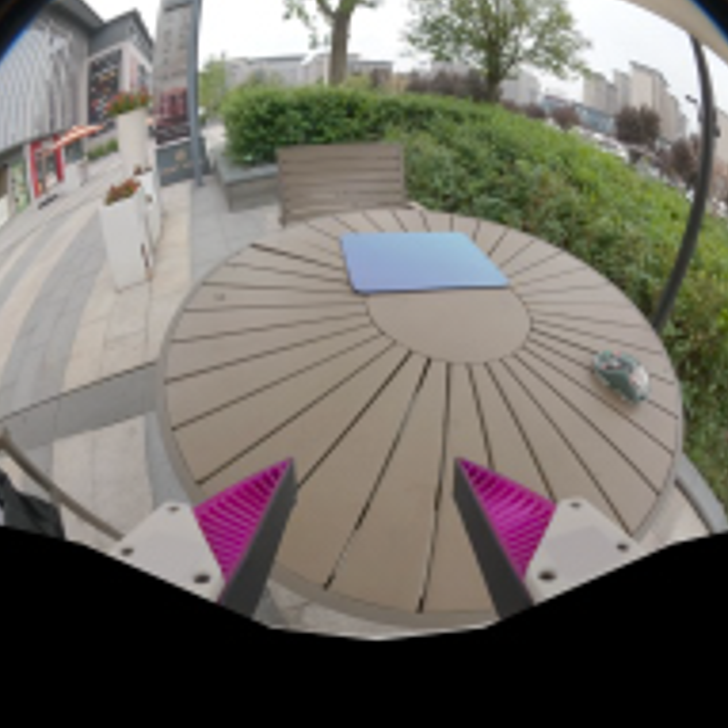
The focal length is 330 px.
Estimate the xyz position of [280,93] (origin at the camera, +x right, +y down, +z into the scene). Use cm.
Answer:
(-91.0, -274.3, 249.0)

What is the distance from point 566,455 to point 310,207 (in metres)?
1.106

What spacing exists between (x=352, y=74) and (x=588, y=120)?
4.507 m

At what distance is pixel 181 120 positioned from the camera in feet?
11.640

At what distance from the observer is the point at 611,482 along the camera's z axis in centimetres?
26.0

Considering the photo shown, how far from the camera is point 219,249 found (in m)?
2.270

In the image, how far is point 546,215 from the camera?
1.688 m

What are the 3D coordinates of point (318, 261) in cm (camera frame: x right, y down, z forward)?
(-8.0, -17.6, 55.3)

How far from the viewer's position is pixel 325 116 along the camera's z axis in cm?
282.4

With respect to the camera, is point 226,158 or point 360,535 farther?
point 226,158

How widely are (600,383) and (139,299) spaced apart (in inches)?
93.85

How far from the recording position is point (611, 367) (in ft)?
1.158

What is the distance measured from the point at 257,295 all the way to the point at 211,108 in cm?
537.2

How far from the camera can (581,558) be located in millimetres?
67

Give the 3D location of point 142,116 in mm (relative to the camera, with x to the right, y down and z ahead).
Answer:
(-3788, -3967, 3308)

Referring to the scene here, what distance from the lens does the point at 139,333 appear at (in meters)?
1.589

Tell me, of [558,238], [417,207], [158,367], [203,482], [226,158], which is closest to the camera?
[203,482]

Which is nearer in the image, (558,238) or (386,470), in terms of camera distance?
(386,470)

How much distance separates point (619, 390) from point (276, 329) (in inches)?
18.33

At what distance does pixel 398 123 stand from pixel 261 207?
6.267 feet

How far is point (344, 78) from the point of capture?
368.1 cm

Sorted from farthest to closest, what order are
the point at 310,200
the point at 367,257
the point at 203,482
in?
the point at 310,200 > the point at 367,257 > the point at 203,482

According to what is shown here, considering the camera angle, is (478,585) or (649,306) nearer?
(478,585)
